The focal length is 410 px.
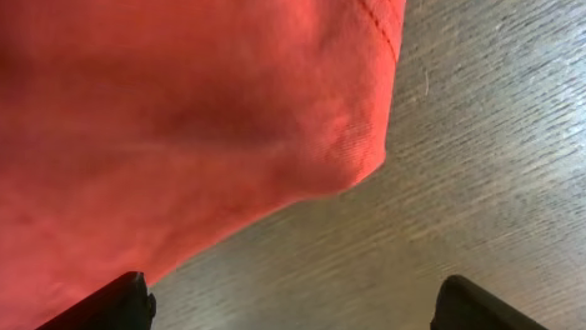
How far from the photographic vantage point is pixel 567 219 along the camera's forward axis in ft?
0.447

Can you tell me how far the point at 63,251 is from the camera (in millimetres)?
161

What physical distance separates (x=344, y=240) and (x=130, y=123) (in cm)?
8.4

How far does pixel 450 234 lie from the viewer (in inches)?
5.62

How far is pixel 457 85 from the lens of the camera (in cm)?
12.0

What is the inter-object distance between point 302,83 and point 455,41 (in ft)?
0.148

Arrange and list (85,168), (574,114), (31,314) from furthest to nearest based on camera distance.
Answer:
(31,314) > (85,168) > (574,114)

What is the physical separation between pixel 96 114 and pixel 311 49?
2.91 inches

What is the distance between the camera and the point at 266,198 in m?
0.141

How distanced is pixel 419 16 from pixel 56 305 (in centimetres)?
18.1

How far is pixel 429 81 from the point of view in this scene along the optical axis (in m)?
0.120

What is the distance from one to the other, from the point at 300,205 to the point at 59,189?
0.088 meters

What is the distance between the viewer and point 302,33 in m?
0.115

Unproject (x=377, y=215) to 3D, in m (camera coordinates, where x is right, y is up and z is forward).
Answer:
(0.030, -0.017, 0.142)

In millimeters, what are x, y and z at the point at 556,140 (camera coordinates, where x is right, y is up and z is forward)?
(82, 8, 124)

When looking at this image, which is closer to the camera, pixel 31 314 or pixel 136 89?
pixel 136 89

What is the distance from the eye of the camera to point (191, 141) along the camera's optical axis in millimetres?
134

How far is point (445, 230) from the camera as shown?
5.61 inches

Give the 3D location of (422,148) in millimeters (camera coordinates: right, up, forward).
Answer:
(42, 5, 129)

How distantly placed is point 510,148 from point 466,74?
2.9 cm

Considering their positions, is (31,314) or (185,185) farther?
(31,314)

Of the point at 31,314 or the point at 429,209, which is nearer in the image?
the point at 429,209

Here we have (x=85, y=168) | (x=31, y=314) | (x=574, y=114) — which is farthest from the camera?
(x=31, y=314)
